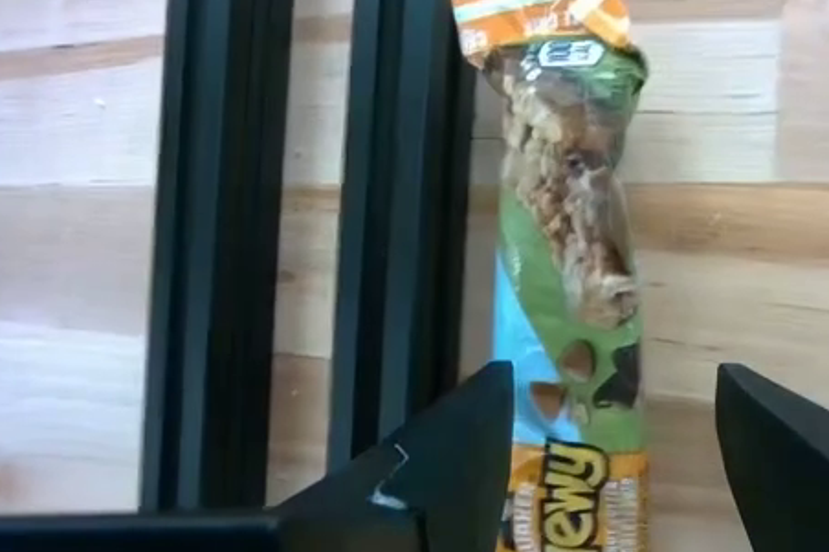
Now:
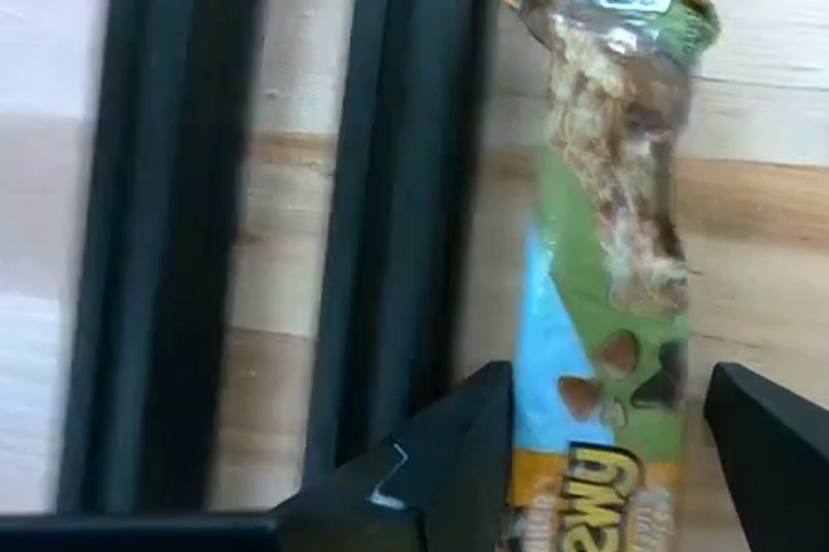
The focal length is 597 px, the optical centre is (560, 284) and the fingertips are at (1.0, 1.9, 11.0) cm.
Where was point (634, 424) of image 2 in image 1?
[596, 422]
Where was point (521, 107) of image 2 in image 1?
[496, 149]
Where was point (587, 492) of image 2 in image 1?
[563, 482]
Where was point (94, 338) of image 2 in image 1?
[161, 366]
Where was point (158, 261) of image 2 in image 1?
[210, 299]
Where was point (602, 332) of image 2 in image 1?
[563, 342]
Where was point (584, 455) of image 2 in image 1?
[557, 450]
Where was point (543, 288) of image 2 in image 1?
[511, 306]
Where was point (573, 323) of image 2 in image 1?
[537, 335]
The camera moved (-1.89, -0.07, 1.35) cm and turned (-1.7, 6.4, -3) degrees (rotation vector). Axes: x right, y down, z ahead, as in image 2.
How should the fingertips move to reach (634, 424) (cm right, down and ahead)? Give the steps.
Same point in image 1: (596, 422)
Lens distortion: small
With the camera's turn undone = (596, 422) rotated by (1.7, -6.4, 3) degrees = (522, 403)
Parallax in x = 522 − 634 = -112 px
Pixels from centre = 522 − 560 = -38 px
Depth = (focal length × move right − pixels from centre × move ahead) / parallax = (597 × (-1.89) − (-38) × 1.35) / (-112) = (-1128.33 − (-51.3)) / (-112) = -1077.03 / (-112) = 9.6 cm
Right of the camera = (x − centre x) × depth / focal length = (634 − 560) × 9.6 / 597 = 1.2 cm
Down from the camera = (y − centre y) × depth / focal length = (424 − 284) × 9.6 / 597 = 2.3 cm
Offset = (right, down, depth) − fingertips = (1.2, 2.3, 9.6) − (1.0, 1.9, 11.0) = (0.2, 0.4, -1.4) cm
Would closing now pinch that exact spot? yes
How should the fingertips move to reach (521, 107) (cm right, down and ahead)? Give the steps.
Same point in image 1: (496, 149)
Lens distortion: small
With the camera's turn undone = (496, 149) rotated by (1.7, -6.4, 3) degrees = (435, 123)
Parallax in x = 435 − 521 = -86 px
Pixels from centre = 435 − 560 = -125 px
Depth = (focal length × move right − pixels from centre × move ahead) / parallax = (597 × (-1.89) − (-125) × 1.35) / (-86) = (-1128.33 − (-168.75)) / (-86) = -959.58 / (-86) = 11.2 cm
Right of the camera = (x − centre x) × depth / focal length = (521 − 560) × 11.2 / 597 = -0.7 cm
Down from the camera = (y − centre y) × depth / focal length = (107 − 284) × 11.2 / 597 = -3.3 cm
Offset = (right, down, depth) − fingertips = (-0.7, -3.3, 11.2) − (1.0, 1.9, 11.0) = (-1.7, -5.2, 0.2) cm
Would closing now pinch that exact spot? no
